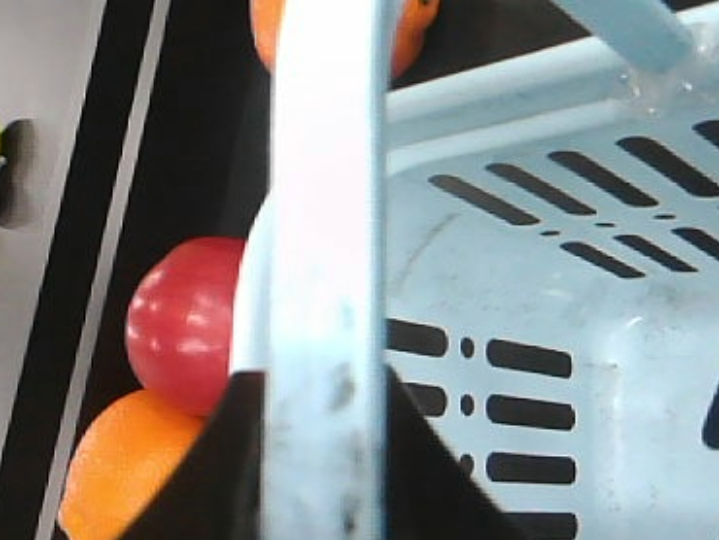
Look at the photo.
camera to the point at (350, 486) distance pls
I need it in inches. approximately 3.2 inches
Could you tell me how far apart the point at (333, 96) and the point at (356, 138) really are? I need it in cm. approximately 0.5 centimeters
